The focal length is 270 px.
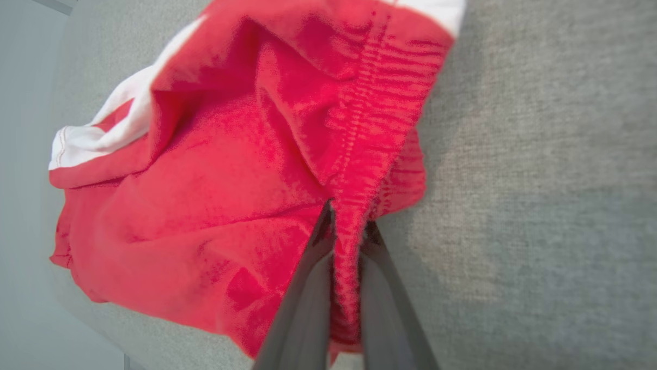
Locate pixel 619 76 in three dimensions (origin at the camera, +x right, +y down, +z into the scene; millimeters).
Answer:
(80, -30, 68)

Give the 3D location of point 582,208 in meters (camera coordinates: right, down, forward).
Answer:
(0.072, 0.007, 0.072)

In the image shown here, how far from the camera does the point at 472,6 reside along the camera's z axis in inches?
3.42

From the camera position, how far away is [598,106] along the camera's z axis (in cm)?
7.0

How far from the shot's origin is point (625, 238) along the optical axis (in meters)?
0.067

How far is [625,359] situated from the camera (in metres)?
0.067

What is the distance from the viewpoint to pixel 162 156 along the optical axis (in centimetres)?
16.5

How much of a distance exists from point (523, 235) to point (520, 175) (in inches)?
0.72

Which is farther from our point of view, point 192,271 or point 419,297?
point 192,271

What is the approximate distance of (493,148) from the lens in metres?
0.083

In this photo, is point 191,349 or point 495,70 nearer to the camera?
point 495,70

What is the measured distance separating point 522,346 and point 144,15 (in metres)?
0.327

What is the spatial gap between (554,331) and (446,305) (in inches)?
1.20

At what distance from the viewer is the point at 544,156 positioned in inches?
3.01

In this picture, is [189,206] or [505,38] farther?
[189,206]

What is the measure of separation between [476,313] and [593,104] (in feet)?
0.234

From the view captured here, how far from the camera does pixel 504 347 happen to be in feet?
0.268
